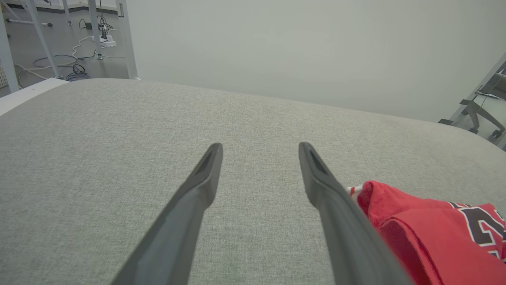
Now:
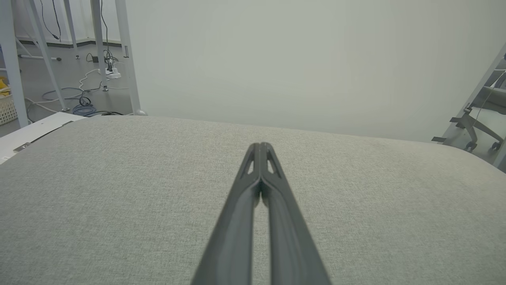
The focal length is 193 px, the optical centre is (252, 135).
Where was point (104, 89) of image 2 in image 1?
[99, 58]
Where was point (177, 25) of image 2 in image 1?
out of view
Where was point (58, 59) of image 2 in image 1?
[49, 25]
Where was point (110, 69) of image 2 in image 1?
[104, 36]
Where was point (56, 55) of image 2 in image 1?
[47, 21]
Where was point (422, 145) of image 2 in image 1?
[434, 125]
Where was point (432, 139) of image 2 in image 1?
[439, 121]
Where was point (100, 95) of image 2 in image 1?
[94, 63]
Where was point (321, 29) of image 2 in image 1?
out of view
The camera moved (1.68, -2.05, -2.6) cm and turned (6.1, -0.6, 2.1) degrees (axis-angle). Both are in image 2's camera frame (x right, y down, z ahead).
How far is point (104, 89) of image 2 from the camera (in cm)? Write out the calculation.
In image 1: (99, 58)
Lens distortion: too large to triangulate
Estimated depth ≈ 139.7 cm
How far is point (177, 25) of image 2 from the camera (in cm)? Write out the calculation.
In image 1: out of view, so can't triangulate
Estimated depth ≈ 53.8 cm
